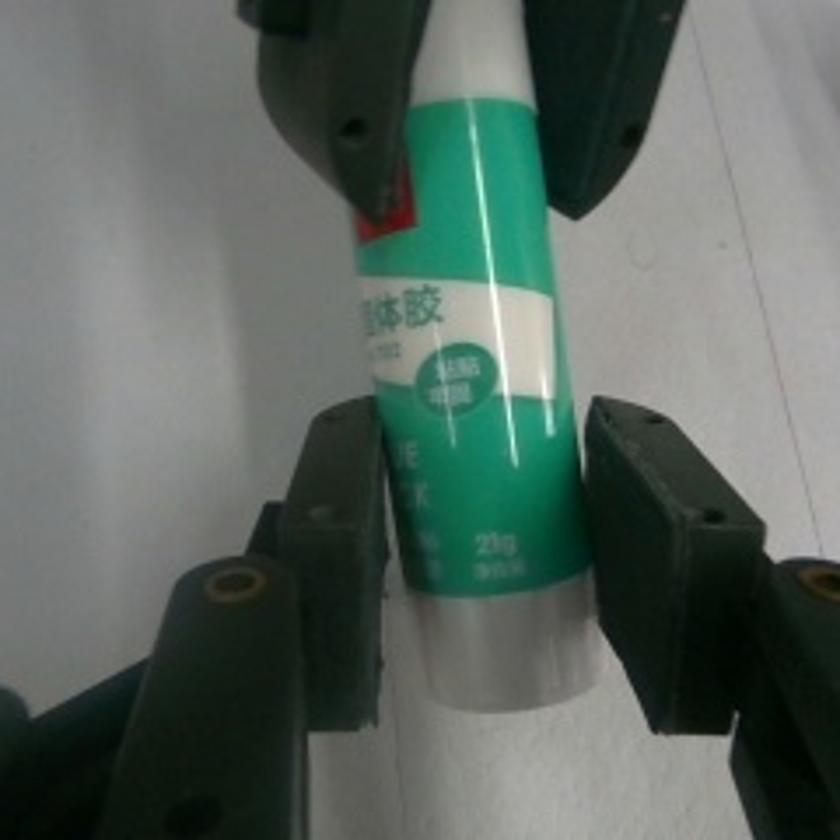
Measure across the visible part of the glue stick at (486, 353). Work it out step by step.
Physical size ≈ 2.2 cm
Edges: (372, 369), (560, 344)
Size in pixels = sqrt((560 - 372)^2 + (369 - 344)^2) = 190 px
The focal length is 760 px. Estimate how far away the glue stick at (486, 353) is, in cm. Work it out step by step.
Distance = focal length * physical size / size in pixels = 760 * 2.2 / 190 = 8.8 cm
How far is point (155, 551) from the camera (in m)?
0.12
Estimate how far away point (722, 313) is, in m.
0.16
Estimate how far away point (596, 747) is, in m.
0.13
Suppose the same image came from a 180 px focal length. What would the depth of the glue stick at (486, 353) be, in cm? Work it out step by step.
Distance = focal length * physical size / size in pixels = 180 * 2.2 / 190 = 2.1 cm
